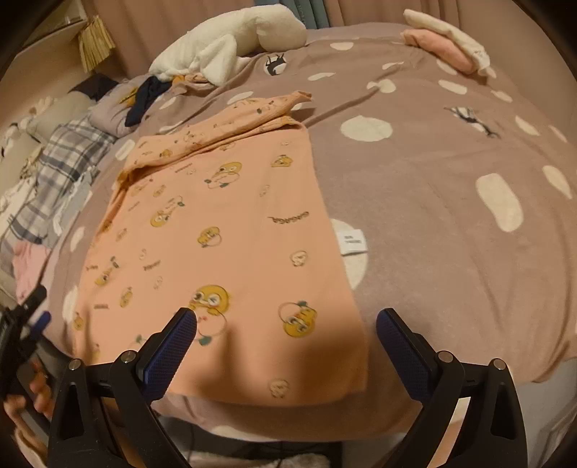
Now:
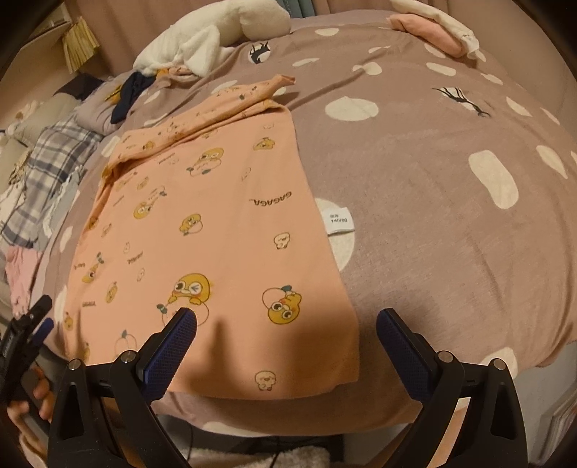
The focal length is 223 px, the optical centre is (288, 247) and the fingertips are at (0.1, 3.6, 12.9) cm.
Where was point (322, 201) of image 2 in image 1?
[337, 222]
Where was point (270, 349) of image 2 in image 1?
[284, 359]
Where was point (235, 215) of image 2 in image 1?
[254, 231]
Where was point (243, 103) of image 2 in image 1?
[261, 118]
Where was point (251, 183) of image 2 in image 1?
[269, 200]
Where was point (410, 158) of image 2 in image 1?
[421, 181]
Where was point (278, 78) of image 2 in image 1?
[296, 95]
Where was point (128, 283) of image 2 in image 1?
[144, 290]
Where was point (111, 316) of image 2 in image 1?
[125, 321]
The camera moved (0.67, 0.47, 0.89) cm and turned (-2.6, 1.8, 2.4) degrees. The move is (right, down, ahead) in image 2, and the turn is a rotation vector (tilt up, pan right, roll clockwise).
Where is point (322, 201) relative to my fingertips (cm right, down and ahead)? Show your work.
In image 1: (337, 222)
Lens distortion: small
Without the rotation = (337, 222) rotated by (2.6, -1.8, -2.4) degrees = (329, 210)
Parallax in y = 210 - 201 = 9 px, too small to triangulate
Depth by eye ≈ 15.6 cm
Right of the camera = (x - centre x) × depth / focal length = (322 - 288) × 15.6 / 223 = 2.4 cm
Down from the camera = (y - centre y) × depth / focal length = (201 - 247) × 15.6 / 223 = -3.2 cm
Offset = (right, down, depth) - fingertips = (2.4, -3.2, 15.6) - (0.1, 3.6, 12.9) = (2.3, -6.8, 2.7) cm
Between the fingers? no
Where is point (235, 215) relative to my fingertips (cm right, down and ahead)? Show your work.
In image 1: (254, 231)
Lens distortion: small
Without the rotation = (254, 231) rotated by (2.6, -1.8, -2.4) degrees = (246, 222)
Parallax in x = 246 - 235 = 11 px
Pixels from centre = 246 - 288 = -42 px
Depth = (focal length × move right - pixels from centre × move ahead) / parallax = (223 × 0.67 - (-42) × 0.89) / 11 = (149.41 - (-37.38)) / 11 = 186.79 / 11 = 17.0 cm
Right of the camera = (x - centre x) × depth / focal length = (235 - 288) × 17.0 / 223 = -4.0 cm
Down from the camera = (y - centre y) × depth / focal length = (215 - 247) × 17.0 / 223 = -2.4 cm
Offset = (right, down, depth) - fingertips = (-4.0, -2.4, 17.0) - (0.1, 3.6, 12.9) = (-4.1, -6.0, 4.1) cm
Between the fingers? no
